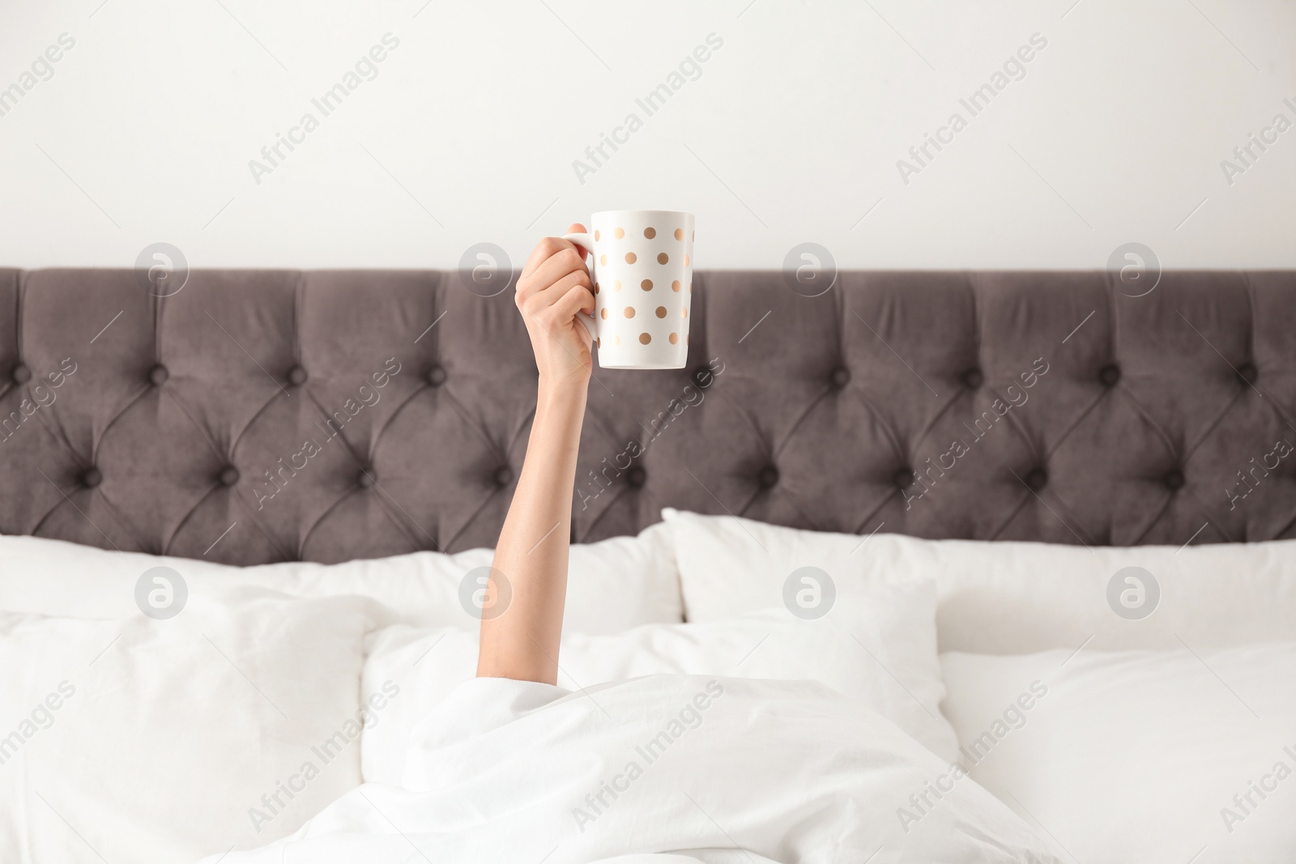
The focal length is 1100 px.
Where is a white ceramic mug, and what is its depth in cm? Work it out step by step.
Pixel: (641, 287)
Edge pixels: (638, 210), (641, 368)
Apparent span = sqrt((641 - 638)^2 + (368 - 210)^2) = 158 px
Actual span ≈ 12.3 cm
Distance from the camera = focal length * actual span / apparent span = 1100 * 12.3 / 158 = 85.6 cm
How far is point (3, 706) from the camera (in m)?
1.017
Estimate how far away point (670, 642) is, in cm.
116.4
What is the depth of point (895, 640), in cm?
114.5
